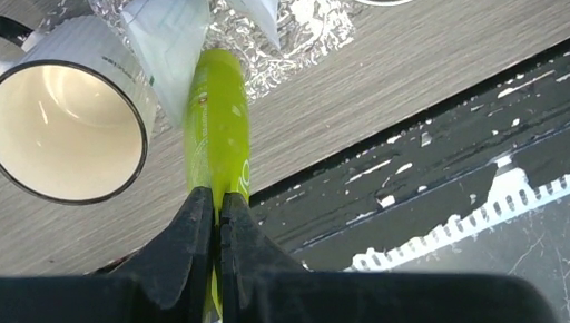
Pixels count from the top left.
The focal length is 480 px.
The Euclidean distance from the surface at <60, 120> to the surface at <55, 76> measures 31 mm.
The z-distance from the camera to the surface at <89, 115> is 328 mm.
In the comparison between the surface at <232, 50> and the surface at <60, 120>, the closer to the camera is the surface at <232, 50>.
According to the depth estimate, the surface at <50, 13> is 302 mm from the camera.
